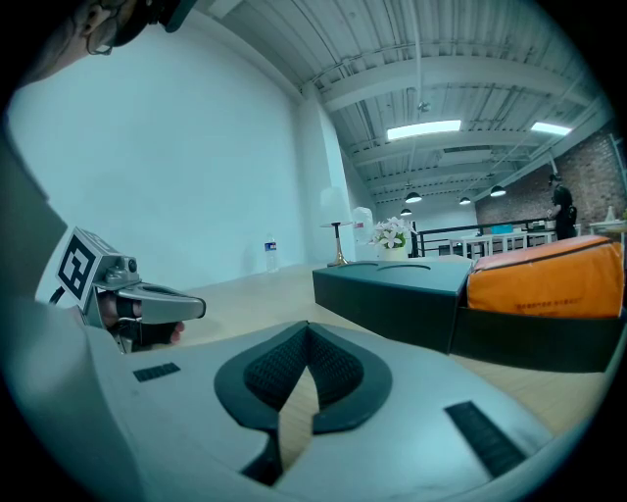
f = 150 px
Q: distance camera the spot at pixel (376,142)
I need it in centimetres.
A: Somewhere near 241cm.
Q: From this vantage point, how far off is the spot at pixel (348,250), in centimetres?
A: Depth: 137cm.
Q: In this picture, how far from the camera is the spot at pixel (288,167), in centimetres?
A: 108cm, roughly.
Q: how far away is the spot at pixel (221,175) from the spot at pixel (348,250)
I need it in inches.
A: Roughly 45in.
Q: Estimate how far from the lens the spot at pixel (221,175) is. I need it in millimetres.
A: Maybe 625mm.
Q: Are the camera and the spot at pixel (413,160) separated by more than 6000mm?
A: No.
